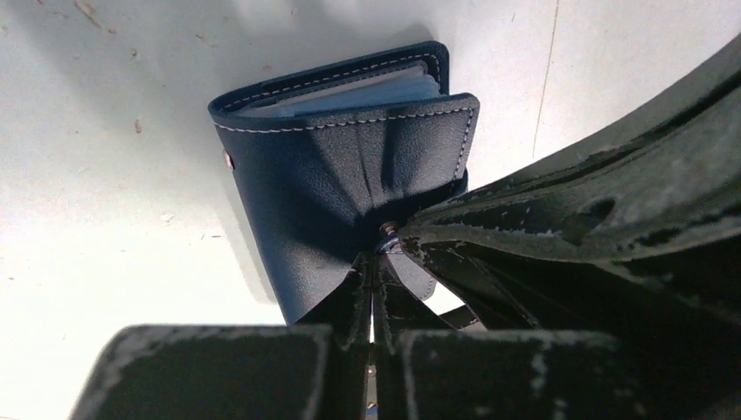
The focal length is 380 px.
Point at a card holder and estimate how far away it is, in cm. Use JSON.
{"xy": [341, 170], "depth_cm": 11.6}
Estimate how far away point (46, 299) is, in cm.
13.2
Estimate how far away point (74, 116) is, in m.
0.099
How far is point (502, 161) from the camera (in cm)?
16.0
